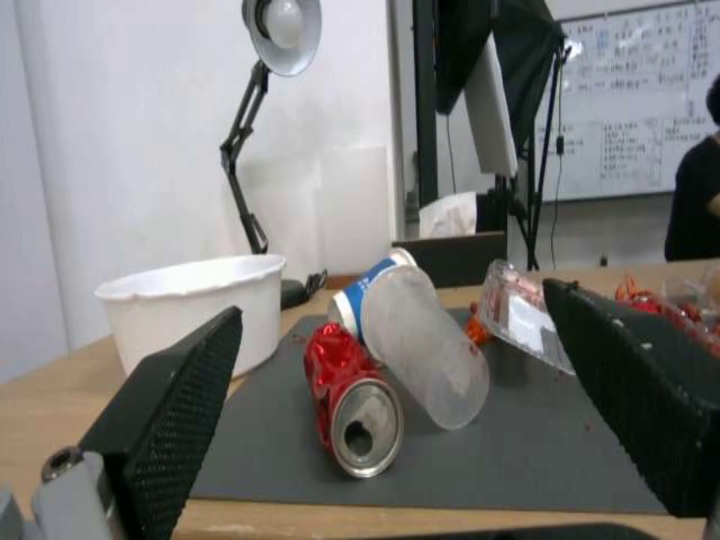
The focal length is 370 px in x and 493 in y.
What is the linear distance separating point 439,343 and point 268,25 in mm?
470

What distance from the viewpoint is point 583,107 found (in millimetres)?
2301

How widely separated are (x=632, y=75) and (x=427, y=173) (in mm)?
2125

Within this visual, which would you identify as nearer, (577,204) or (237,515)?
(237,515)

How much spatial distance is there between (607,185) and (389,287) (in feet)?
8.430

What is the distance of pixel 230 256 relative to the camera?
35.98 inches

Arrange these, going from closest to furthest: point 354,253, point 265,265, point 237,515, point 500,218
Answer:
point 237,515 → point 265,265 → point 354,253 → point 500,218

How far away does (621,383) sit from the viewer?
0.086 m

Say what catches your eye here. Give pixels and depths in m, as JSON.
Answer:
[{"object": "cup", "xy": [424, 346], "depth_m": 0.301}, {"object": "can", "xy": [349, 409], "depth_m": 0.252}]

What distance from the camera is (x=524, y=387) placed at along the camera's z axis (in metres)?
0.350

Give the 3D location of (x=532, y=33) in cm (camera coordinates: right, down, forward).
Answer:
(62.6, -65.2, 129.9)

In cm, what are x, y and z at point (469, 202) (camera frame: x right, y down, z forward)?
(23.3, -11.4, 76.4)

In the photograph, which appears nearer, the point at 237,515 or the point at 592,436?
the point at 237,515

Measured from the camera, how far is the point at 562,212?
2607 mm

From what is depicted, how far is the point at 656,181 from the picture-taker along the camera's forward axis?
7.574ft

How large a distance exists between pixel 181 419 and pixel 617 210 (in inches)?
123.37

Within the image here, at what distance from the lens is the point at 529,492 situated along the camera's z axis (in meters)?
0.228

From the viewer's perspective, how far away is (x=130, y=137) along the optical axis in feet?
2.980
